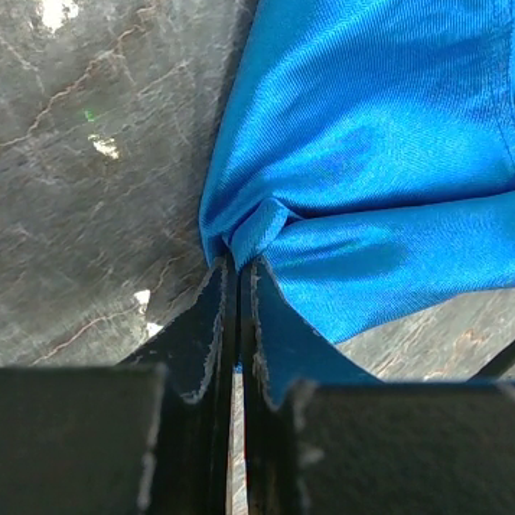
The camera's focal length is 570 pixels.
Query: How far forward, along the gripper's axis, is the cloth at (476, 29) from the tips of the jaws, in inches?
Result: Only counting the approach direction, the cloth at (476, 29) is forward of the fingertip plane by 2.4 in.
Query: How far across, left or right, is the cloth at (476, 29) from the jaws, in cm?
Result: The sideways correction needed to align the end effector with the cloth at (476, 29) is 6.9 cm to the right.
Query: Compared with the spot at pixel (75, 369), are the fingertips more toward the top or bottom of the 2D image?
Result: The fingertips are nearer the top of the 2D image than the spot at pixel (75, 369).
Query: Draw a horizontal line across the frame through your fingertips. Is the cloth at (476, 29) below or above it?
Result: In the frame, the cloth at (476, 29) is above the fingertips.
